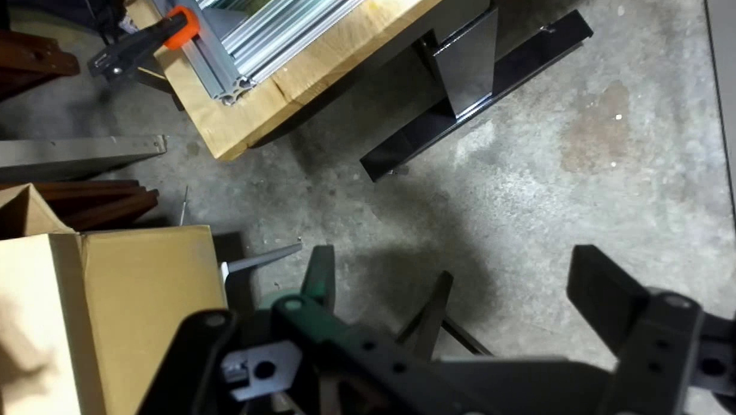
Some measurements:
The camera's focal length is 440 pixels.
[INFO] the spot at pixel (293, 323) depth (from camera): 4.3 inches.
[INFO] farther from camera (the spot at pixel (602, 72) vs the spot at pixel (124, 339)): The spot at pixel (602, 72).
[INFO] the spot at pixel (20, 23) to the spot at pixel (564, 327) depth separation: 18.6 inches.
